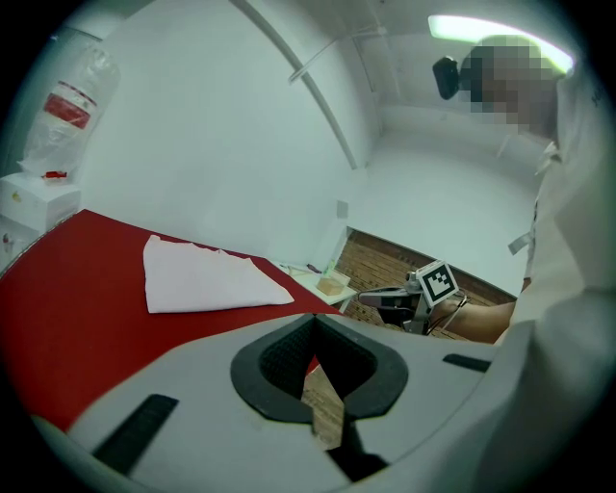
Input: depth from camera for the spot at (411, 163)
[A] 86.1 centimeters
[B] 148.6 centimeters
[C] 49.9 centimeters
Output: [B]
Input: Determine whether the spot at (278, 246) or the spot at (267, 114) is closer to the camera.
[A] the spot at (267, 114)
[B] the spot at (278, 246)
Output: [A]
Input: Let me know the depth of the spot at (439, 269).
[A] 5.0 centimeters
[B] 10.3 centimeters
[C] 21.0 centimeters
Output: [C]
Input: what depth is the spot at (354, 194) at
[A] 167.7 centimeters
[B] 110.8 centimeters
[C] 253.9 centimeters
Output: [A]
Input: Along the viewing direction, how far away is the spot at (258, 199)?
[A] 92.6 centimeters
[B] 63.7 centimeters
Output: [A]
